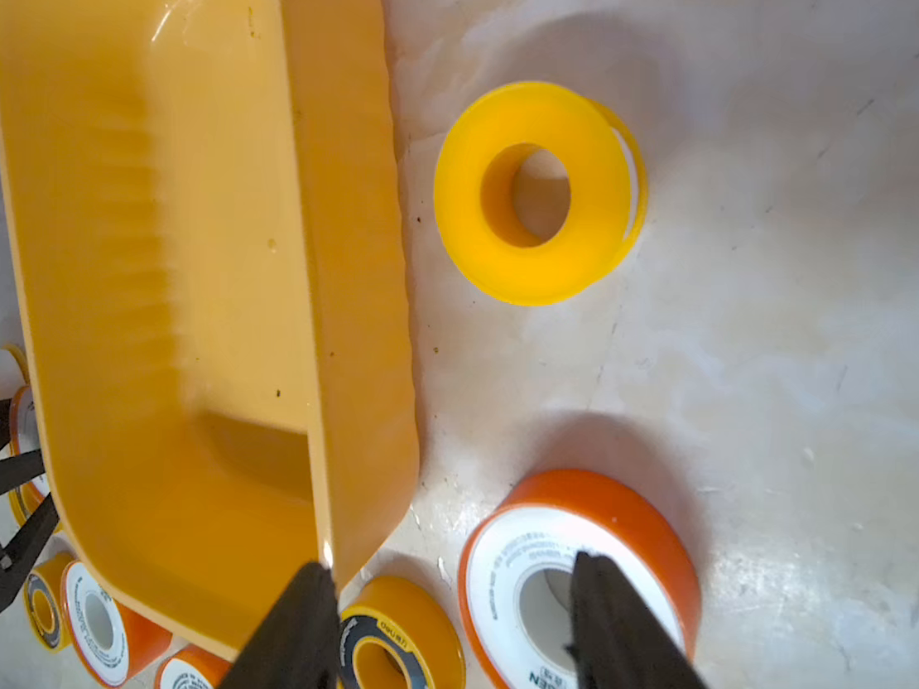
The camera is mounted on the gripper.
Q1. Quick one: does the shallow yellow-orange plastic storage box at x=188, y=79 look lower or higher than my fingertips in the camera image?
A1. In the camera image, the shallow yellow-orange plastic storage box at x=188, y=79 appears higher than the fingertips.

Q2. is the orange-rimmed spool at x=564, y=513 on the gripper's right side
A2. yes

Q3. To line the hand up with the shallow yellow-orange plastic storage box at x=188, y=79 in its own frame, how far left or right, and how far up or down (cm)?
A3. The gripper should go 12.7 cm to the left and 4.9 cm up.

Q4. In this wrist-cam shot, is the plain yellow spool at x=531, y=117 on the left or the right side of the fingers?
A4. I'd say right.

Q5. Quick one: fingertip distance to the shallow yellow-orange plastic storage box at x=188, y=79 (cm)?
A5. About 24.7 cm straight-line.

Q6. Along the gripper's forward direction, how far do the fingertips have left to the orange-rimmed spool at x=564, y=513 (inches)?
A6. Still 2.2 in.

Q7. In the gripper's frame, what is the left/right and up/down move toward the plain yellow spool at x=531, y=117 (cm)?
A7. The sideways and vertical offset from the gripper's axis to the plain yellow spool at x=531, y=117 is 1.9 cm to the right and 5.6 cm up.

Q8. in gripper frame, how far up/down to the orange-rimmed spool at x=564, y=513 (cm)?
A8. The up/down move of the end effector in its own frame that lines it up with the orange-rimmed spool at x=564, y=513 is 4.4 cm down.

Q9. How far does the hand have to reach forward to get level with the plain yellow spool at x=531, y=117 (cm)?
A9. 9.3 cm ahead.

